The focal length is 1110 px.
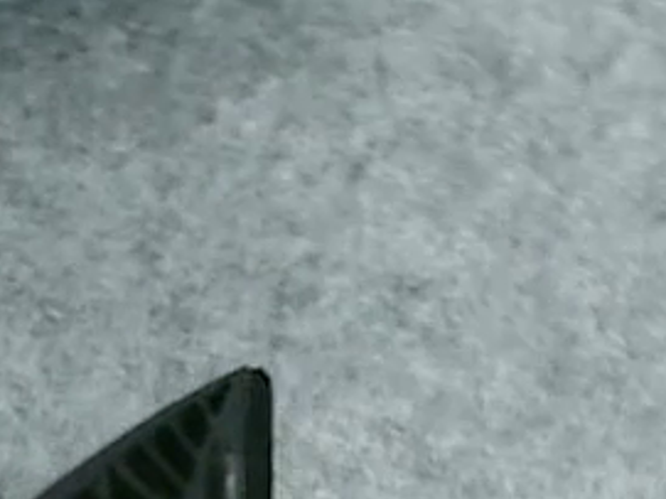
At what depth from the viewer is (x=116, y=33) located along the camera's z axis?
8.52 inches

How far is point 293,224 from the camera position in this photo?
8.61 inches

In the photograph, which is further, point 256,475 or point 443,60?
point 443,60

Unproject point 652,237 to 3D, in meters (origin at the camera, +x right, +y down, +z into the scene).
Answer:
(0.065, -0.002, 0.220)

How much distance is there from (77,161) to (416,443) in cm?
8.6

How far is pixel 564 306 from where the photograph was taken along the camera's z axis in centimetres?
22.1

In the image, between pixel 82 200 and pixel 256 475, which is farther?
pixel 82 200

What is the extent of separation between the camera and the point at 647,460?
221 mm

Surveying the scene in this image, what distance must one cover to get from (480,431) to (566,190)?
0.05 meters

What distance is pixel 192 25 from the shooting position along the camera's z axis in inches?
8.53

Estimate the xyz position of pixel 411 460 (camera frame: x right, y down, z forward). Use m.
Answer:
(0.016, 0.042, 0.221)

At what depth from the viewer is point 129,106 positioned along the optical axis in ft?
0.71

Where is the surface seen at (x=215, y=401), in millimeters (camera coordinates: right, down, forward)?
(-13, 17, 123)

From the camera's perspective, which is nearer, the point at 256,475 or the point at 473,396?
the point at 256,475

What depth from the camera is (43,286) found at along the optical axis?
0.22 meters

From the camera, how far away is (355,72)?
8.60 inches

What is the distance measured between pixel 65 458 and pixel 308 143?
7.7 centimetres

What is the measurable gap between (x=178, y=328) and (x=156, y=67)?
5.1 centimetres

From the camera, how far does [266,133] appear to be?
0.22m

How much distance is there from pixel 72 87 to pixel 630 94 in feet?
0.36
